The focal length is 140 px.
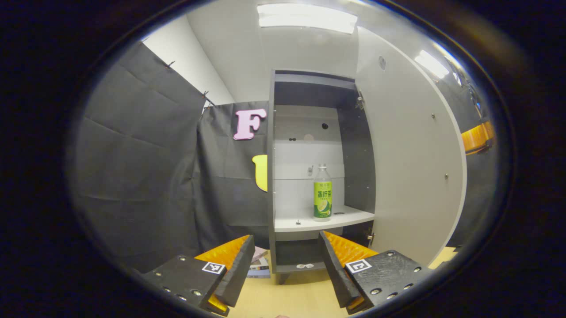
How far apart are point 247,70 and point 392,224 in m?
3.47

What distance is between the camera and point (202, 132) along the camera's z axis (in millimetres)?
1124

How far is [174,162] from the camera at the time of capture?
2.665 feet

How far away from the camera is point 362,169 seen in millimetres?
521

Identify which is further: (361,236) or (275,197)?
(275,197)

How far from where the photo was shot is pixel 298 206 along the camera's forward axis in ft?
2.14

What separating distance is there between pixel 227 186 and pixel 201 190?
22.3 centimetres

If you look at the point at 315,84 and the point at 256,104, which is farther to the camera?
the point at 256,104

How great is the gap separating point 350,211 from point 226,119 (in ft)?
4.25

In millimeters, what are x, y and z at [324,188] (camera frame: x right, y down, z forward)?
(139, 107, 447)

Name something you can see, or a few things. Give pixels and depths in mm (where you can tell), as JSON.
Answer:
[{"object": "wooden tabletop", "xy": [288, 296]}, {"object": "white shelf", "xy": [318, 220], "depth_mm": 437}, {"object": "cabinet", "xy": [271, 177], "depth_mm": 400}, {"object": "clear bottle", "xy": [322, 192]}]

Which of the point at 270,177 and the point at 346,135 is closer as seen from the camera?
the point at 270,177

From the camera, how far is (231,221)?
34.21 inches

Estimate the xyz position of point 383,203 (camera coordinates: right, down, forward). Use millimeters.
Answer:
(335, 164, 362)

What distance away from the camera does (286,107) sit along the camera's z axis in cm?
77.6

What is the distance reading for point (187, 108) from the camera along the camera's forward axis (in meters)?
1.02

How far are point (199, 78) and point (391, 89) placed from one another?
9.033 feet

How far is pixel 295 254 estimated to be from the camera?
483 millimetres
